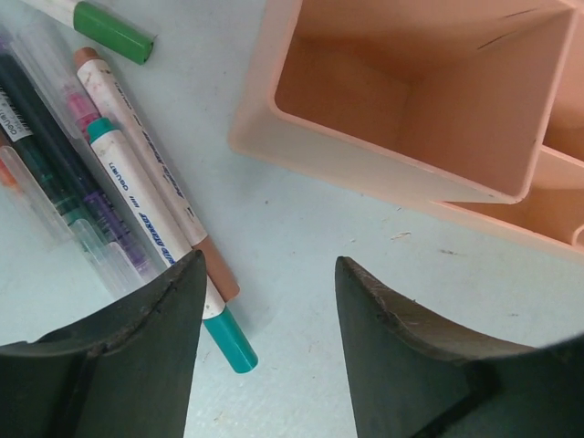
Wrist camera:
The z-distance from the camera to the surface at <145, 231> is 16.3 cm.
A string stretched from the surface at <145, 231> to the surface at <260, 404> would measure 10.4 cm.
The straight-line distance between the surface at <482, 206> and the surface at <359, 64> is 9.6 cm.
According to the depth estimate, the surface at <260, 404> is 19.4 cm from the camera.
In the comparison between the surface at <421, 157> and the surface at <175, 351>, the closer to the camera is the surface at <175, 351>.
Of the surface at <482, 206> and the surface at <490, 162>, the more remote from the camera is the surface at <482, 206>.
